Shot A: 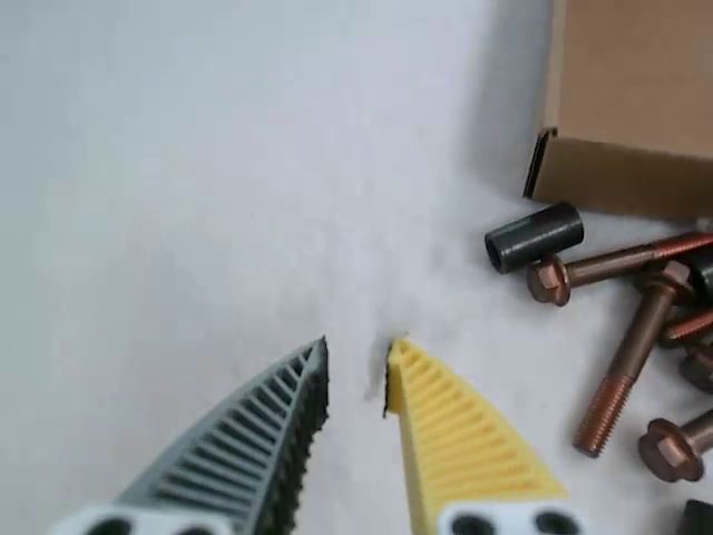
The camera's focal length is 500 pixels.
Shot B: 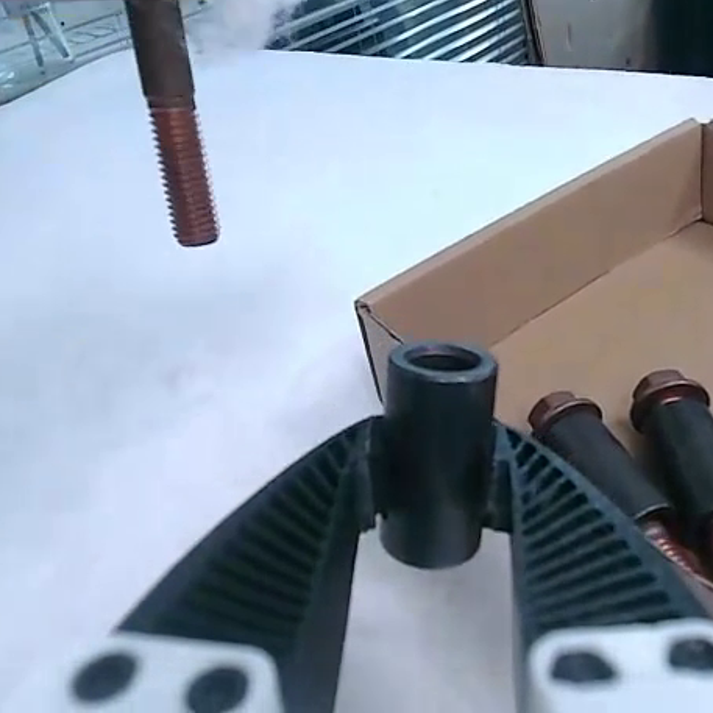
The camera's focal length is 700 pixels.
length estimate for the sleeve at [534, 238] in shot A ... 4 centimetres
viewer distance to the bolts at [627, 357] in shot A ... 18 centimetres
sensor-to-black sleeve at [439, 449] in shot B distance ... 12 centimetres
